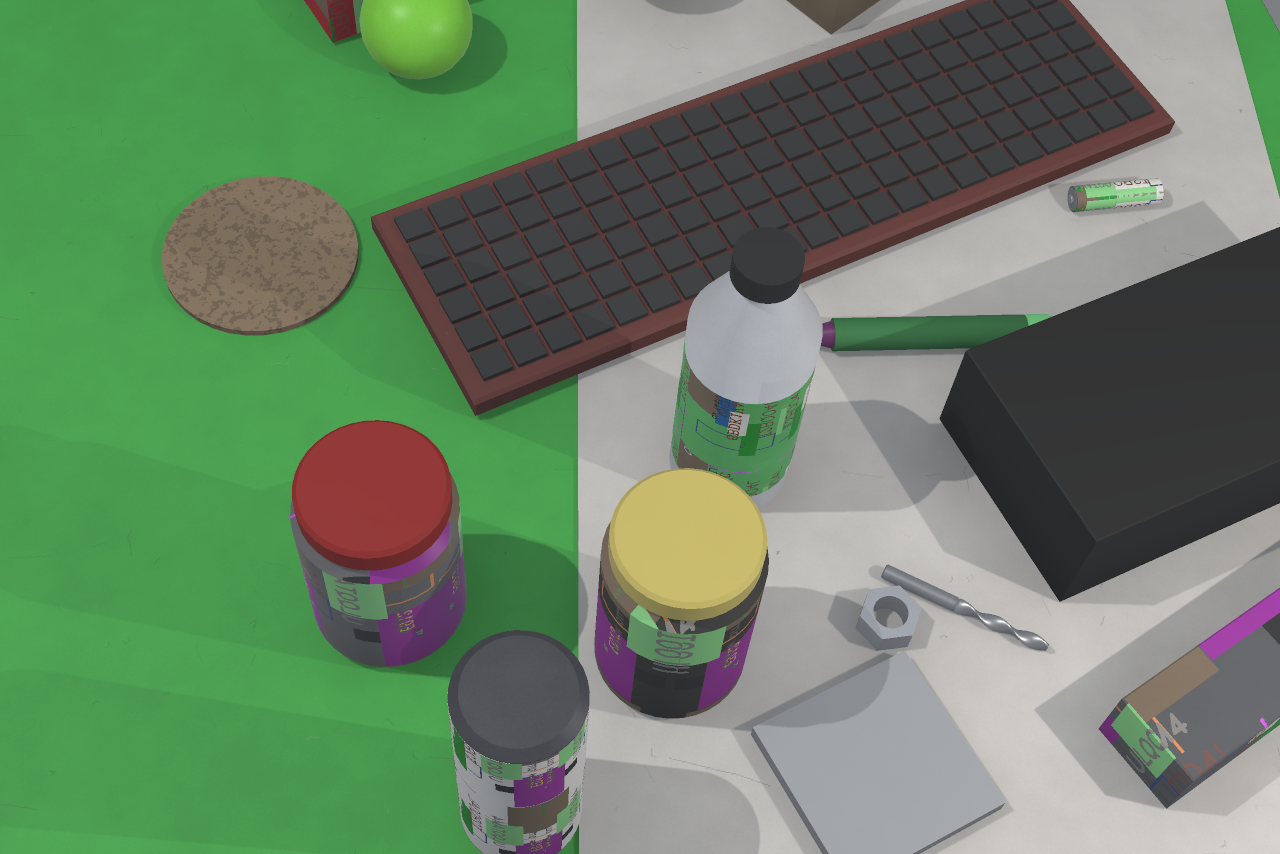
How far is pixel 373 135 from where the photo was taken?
940 millimetres

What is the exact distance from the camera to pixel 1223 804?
2.500 ft

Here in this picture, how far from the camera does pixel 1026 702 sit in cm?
78.3

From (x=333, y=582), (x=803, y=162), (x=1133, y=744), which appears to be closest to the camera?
(x=333, y=582)

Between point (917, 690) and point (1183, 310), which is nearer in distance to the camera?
point (917, 690)

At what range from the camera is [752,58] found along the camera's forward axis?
98.2cm

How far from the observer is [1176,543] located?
0.818 metres

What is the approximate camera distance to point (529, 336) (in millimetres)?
853

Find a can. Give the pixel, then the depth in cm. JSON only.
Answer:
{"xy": [519, 742], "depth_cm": 61.9}

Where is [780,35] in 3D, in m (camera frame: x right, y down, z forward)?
(0.082, -0.229, 0.993)

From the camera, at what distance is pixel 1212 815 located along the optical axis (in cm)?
75.9

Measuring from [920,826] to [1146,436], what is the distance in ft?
0.685

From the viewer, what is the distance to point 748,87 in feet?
3.122

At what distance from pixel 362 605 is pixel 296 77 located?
37.4 centimetres

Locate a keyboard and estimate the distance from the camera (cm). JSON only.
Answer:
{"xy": [744, 160], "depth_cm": 92.0}

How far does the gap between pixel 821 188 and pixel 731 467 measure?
20.0 centimetres

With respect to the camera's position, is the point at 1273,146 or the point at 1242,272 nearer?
the point at 1242,272

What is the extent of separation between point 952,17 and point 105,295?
0.500 metres

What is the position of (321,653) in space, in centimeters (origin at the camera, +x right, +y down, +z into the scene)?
(-14.6, 10.4, 77.9)
